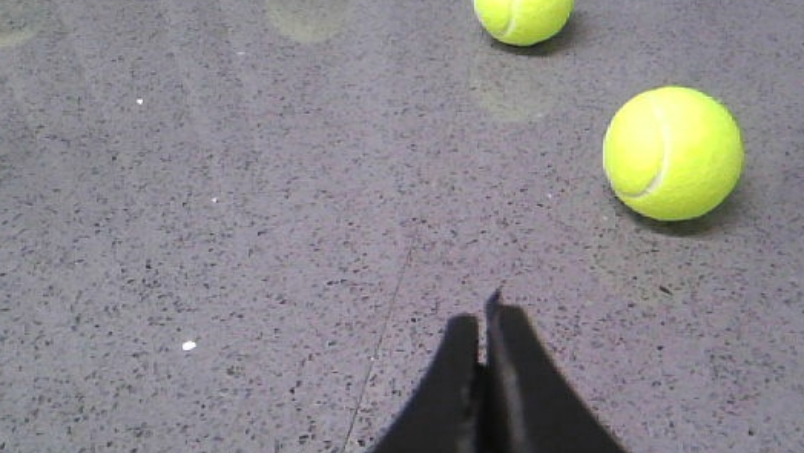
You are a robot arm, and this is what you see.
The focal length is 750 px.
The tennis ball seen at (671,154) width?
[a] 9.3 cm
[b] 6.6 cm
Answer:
b
